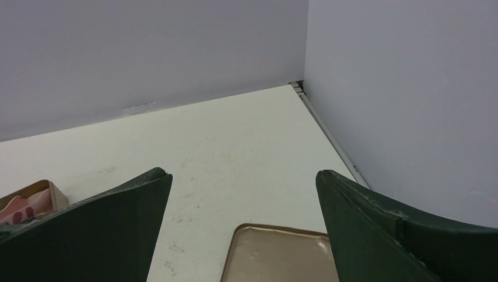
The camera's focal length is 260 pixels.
Work out how far left or right the tan tray at 277,254 is from the claw. (Unit: m)

Right 0.052 metres

How far must the end effector move forward until its tips are level with the tan tray at 277,254, in m?

0.041 metres

